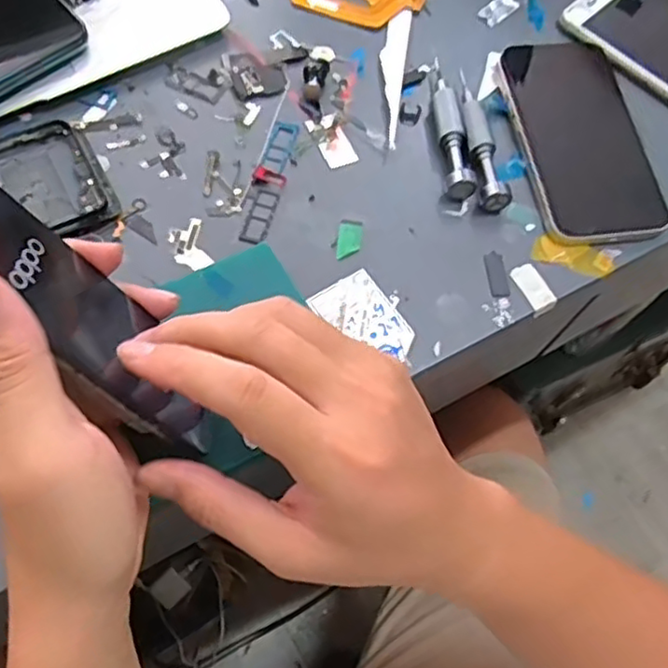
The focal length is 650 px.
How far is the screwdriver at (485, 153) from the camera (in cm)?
39.8
